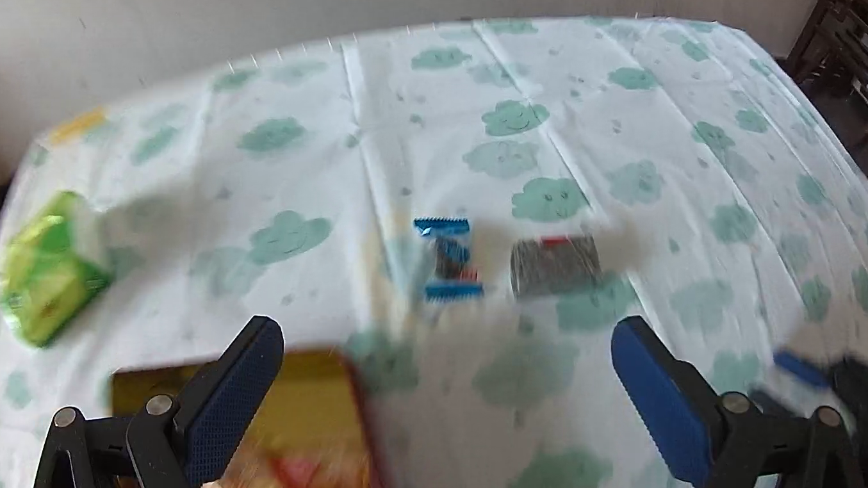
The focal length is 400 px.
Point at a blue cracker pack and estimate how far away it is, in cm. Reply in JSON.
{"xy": [451, 281], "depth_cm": 26.5}
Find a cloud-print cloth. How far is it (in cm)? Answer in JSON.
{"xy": [256, 186], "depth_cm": 31.9}
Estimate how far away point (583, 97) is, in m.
0.397
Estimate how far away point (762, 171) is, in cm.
35.0
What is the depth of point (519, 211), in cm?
31.2
